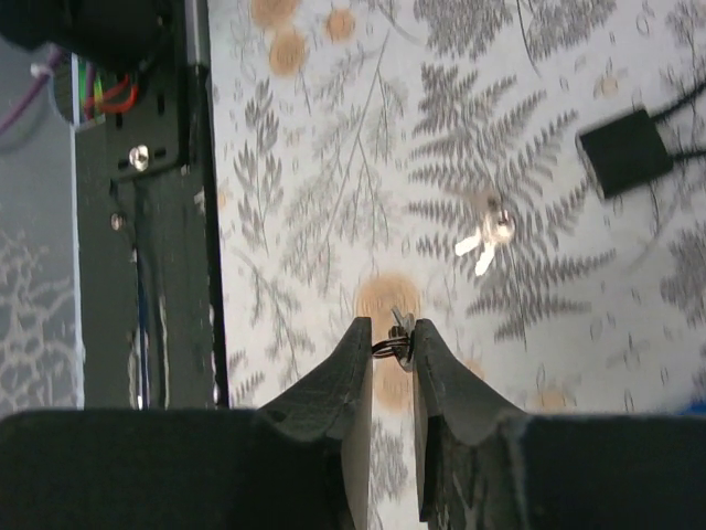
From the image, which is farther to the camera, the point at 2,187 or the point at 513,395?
the point at 2,187

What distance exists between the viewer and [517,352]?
0.233 meters

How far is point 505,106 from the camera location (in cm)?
24.4

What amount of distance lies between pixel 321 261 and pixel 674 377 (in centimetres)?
19.2

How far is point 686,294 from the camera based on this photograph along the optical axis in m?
0.201

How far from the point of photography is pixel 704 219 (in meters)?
0.200

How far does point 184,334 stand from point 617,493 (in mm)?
328

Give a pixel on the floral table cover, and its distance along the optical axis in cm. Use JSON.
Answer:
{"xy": [300, 166], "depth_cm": 29.8}

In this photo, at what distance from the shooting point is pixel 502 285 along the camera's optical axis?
0.238 metres

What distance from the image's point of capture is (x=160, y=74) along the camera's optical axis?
0.343 m

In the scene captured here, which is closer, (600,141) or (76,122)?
(600,141)

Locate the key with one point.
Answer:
[396, 342]

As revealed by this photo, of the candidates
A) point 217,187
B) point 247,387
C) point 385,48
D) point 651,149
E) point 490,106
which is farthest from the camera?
point 217,187

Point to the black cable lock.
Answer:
[626, 152]

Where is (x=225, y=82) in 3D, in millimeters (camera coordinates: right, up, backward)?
(-85, 123, -330)

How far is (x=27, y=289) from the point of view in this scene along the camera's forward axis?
0.399 metres

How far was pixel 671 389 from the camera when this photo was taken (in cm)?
20.1

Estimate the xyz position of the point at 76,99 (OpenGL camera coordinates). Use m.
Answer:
(-0.215, 0.129, -0.394)

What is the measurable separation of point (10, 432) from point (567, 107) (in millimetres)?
252

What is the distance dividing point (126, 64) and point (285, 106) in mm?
122
